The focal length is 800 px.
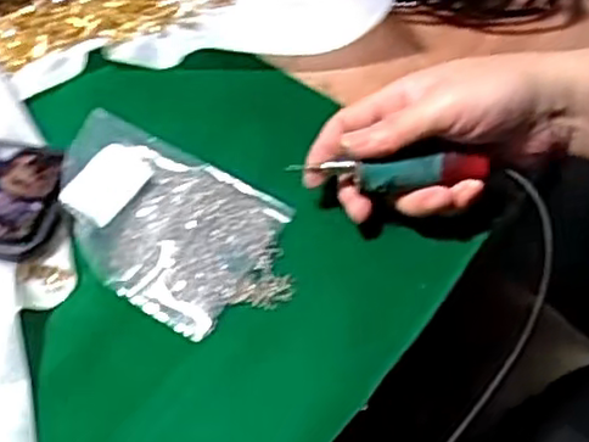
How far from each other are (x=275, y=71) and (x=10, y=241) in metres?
0.203

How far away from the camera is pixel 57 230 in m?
0.423

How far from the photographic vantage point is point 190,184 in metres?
0.461

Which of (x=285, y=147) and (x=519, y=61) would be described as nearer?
(x=519, y=61)

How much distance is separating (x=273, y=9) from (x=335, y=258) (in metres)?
0.208

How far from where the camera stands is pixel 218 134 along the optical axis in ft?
1.580

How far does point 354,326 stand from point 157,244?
11.4 centimetres

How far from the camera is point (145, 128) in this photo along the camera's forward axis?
47.4cm

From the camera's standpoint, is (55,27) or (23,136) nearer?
(23,136)

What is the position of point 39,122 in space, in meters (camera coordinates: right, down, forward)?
(-0.155, -0.060, 0.476)

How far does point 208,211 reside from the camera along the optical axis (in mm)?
450

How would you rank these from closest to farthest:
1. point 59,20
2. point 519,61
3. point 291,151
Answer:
point 519,61 → point 291,151 → point 59,20

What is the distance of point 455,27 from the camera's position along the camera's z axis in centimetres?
54.8

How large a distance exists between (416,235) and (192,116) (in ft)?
0.496

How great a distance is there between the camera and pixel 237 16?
552mm

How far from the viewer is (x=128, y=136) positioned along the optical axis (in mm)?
468

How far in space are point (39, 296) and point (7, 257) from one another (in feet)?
0.089

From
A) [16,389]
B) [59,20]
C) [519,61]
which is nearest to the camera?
[16,389]

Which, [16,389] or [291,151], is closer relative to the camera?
[16,389]

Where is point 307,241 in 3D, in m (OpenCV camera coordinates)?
(0.007, 0.011, 0.448)

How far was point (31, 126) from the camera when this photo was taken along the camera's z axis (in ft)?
1.529

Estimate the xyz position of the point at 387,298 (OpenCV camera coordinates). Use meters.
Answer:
(0.047, 0.040, 0.429)

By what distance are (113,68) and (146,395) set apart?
0.223 meters
